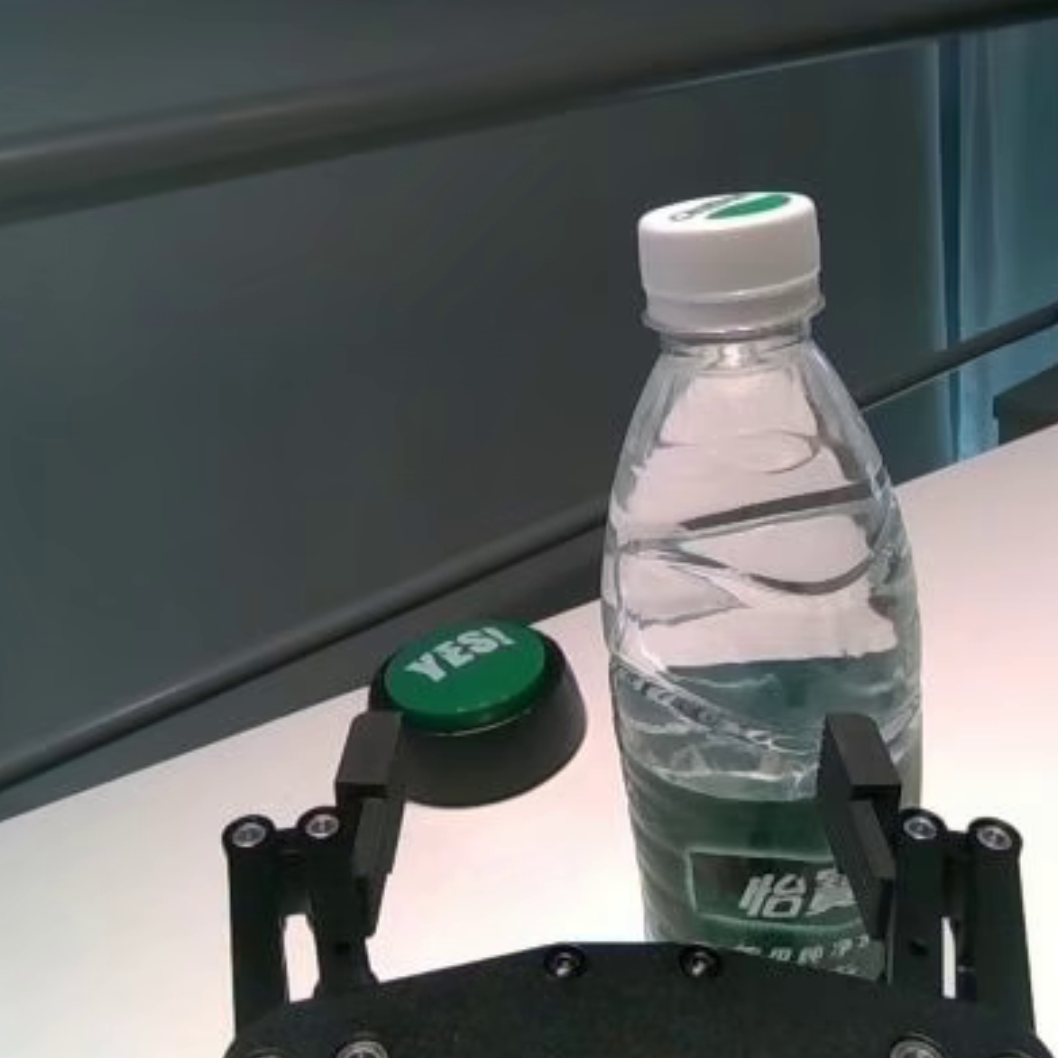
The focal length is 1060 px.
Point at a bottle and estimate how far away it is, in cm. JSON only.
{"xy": [761, 612], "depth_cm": 18.8}
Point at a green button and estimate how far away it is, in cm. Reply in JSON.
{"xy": [461, 680], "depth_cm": 40.7}
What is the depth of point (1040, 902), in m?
0.319
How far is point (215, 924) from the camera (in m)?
0.358
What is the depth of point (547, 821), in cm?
38.2
